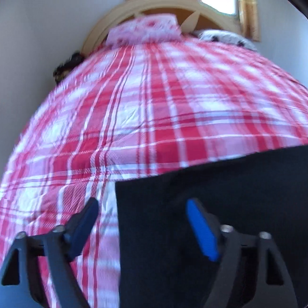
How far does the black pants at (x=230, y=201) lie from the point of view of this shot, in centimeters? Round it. 15 centimeters
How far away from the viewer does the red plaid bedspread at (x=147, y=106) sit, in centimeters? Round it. 27 centimeters
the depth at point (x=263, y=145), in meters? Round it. 0.20 meters
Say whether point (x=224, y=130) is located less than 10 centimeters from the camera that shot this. no
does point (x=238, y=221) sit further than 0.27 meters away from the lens no
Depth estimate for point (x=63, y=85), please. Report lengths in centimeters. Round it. 47 centimeters
